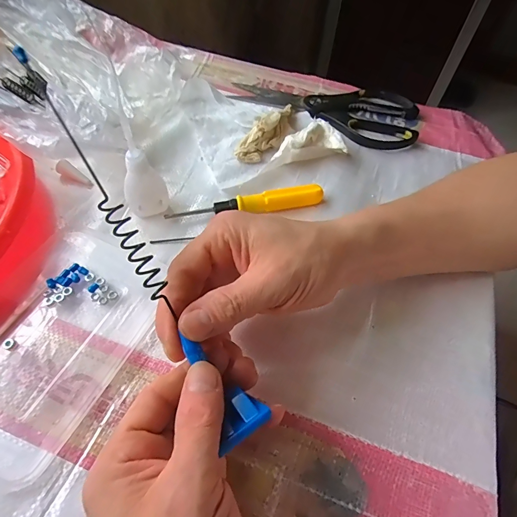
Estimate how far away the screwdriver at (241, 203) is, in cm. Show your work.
Edge pixels: (164, 217), (323, 193)
True size parallel to the image plane ~ 14.6 cm
Size in pixels = sqrt((323 - 164)**2 + (217 - 193)**2) = 161 px
Focal length ~ 350 px
Depth = focal length * true size / size in pixels = 350 * 14.6 / 161 = 31.7 cm
